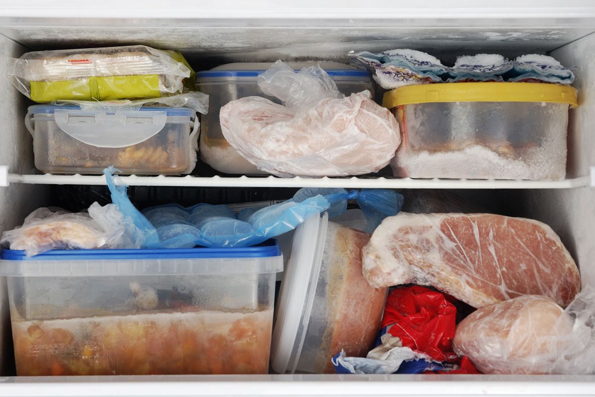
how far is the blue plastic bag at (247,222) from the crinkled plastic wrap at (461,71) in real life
About 24.7 cm.
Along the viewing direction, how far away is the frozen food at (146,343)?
That's 70.7 cm.
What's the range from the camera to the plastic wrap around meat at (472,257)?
Maybe 73.3 cm.
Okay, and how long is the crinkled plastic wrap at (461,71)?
20.2 cm.
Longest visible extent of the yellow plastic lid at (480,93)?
About 16.9 cm.
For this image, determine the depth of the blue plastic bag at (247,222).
Looks like 78.1 cm.
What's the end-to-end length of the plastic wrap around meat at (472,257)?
Approximately 19.5 cm.
